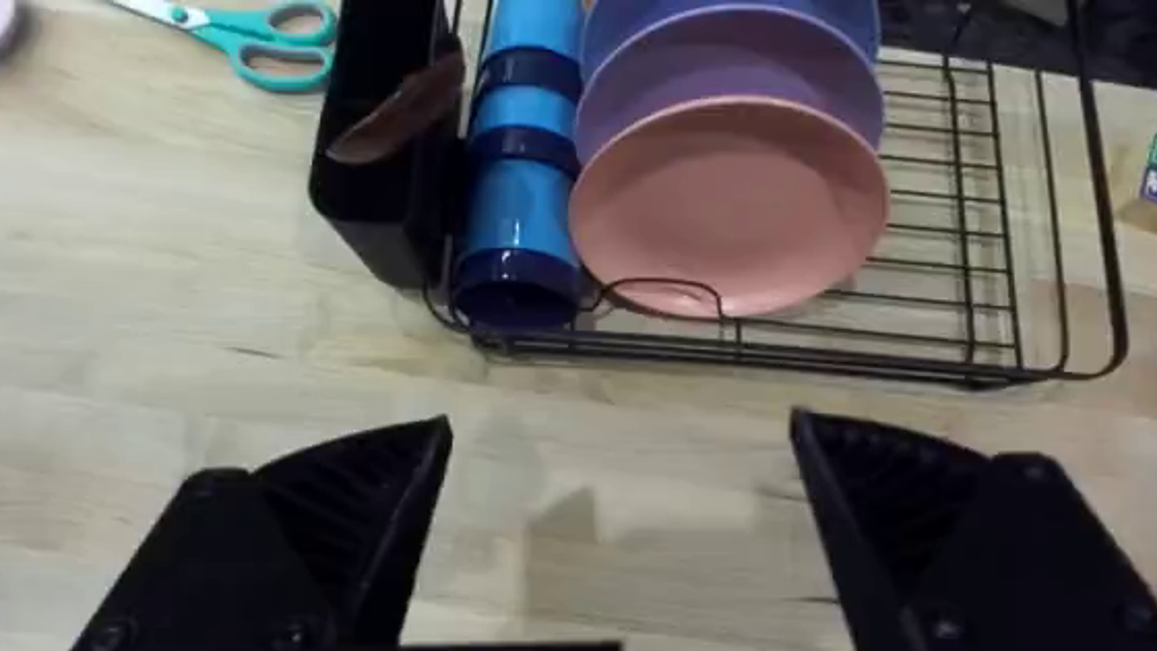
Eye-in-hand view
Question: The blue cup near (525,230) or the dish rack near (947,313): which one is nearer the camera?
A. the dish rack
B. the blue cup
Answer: B

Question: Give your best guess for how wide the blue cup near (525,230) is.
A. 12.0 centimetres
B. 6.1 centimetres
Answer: B

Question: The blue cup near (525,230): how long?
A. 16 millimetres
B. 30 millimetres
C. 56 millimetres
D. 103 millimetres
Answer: D

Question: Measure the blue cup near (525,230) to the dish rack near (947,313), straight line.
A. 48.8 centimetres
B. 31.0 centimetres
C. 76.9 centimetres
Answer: B

